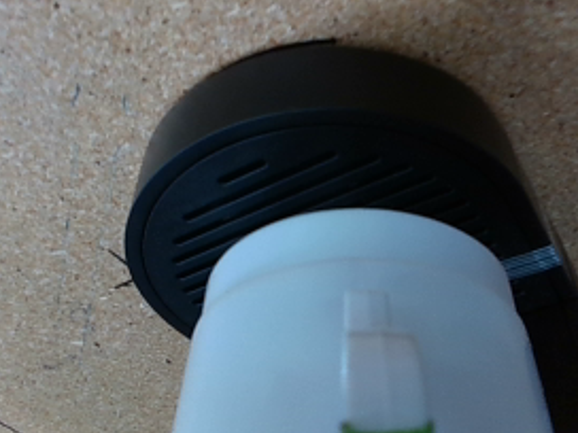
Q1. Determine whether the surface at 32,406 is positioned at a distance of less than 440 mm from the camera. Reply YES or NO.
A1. YES.

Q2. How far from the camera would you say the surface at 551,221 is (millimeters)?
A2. Looks like 218 mm.

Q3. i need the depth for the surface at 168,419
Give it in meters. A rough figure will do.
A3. Depth: 0.33 m.

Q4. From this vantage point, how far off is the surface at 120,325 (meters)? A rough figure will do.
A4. 0.27 m or so.

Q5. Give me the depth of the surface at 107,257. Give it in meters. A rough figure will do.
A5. Approximately 0.24 m.

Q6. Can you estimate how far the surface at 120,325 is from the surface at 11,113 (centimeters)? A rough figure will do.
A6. 11 cm or so.

